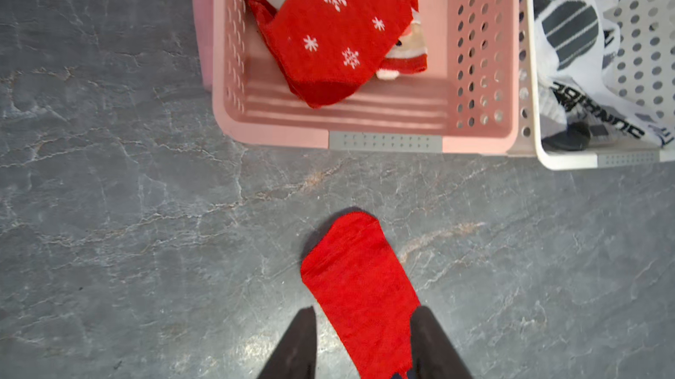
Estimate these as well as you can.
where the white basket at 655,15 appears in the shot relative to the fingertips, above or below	above
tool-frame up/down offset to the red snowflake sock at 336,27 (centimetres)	up 7.4
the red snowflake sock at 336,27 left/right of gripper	left
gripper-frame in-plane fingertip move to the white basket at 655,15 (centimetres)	right 31.7, then up 8.1
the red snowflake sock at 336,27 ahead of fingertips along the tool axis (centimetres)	18.7
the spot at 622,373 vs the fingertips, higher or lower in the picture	lower
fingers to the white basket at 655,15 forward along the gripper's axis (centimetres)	27.7
